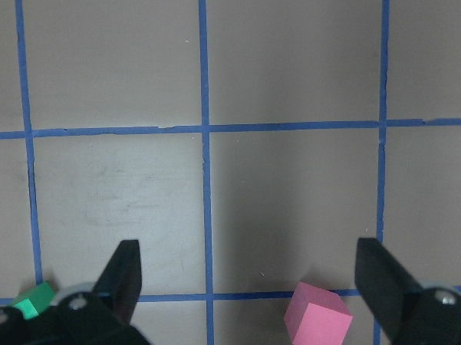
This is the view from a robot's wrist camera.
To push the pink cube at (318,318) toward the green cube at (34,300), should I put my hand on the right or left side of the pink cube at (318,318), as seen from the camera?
right
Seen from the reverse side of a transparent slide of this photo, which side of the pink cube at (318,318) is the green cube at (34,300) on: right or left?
right
